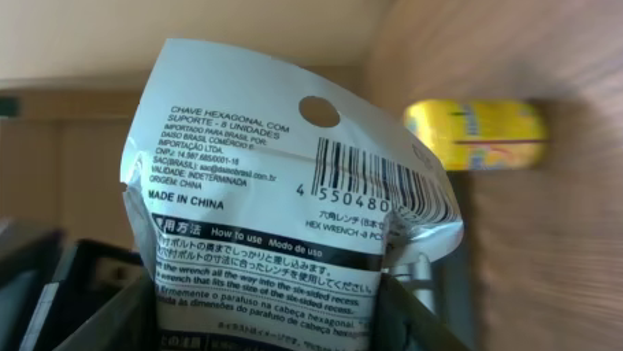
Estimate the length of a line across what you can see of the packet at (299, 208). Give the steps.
Actual span: about 6.9 cm
Endpoints: (126, 208), (458, 208)
Apparent span = 458 - 126 = 332 px
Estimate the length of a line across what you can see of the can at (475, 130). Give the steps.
Actual span: about 5.2 cm
Endpoints: (475, 100), (475, 169)
Apparent span = 169 - 100 = 69 px
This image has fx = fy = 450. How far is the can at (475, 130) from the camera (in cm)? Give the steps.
Depth = focal length * actual span / apparent span = 450 * 5.2 / 69 = 33.9 cm
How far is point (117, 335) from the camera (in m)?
0.067
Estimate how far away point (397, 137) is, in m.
0.100
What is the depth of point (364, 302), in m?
0.083
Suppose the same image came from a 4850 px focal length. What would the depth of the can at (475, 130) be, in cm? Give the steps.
Depth = focal length * actual span / apparent span = 4850 * 5.2 / 69 = 365.5 cm
